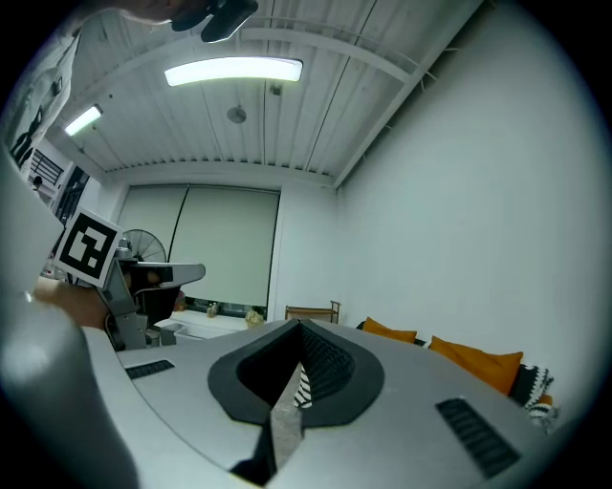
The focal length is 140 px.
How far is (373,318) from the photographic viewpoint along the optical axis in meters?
1.31

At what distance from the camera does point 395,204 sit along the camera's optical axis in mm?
1213

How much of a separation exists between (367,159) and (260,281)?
2.33m

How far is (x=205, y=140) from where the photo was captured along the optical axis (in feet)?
5.33

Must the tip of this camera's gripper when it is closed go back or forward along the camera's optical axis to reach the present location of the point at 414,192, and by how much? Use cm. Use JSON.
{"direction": "forward", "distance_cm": 88.2}

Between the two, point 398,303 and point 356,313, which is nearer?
point 398,303

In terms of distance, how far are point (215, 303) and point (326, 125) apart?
9.777ft

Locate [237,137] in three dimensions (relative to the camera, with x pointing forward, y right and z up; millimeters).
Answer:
(1632, -905, 1541)

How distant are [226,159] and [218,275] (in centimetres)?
191.9

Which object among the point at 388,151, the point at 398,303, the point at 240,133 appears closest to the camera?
the point at 398,303

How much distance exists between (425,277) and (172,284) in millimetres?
1282

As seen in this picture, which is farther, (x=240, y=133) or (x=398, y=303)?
(x=240, y=133)

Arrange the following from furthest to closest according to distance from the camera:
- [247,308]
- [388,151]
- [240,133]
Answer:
[247,308] > [240,133] > [388,151]

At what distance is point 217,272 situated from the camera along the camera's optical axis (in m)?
2.04

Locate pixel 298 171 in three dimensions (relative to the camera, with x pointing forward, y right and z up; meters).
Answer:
(2.282, -0.061, 1.283)

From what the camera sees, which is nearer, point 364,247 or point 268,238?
point 364,247

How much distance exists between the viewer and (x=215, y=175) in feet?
6.76

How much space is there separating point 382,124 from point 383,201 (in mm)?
880

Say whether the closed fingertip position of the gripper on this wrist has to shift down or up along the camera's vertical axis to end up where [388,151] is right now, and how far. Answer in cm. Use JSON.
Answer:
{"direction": "up", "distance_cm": 110.7}

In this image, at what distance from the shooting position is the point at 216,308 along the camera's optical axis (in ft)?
6.50

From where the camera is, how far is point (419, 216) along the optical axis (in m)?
0.94

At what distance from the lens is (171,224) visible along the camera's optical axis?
2.02 m

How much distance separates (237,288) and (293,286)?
85.8 centimetres

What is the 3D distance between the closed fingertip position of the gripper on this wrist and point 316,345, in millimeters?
32

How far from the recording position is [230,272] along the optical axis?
6.812 feet

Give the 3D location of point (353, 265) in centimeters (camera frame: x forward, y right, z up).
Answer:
(184.7, 67.6, -24.2)

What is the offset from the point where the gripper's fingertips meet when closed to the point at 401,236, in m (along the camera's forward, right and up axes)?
(1.020, 0.878, 0.146)
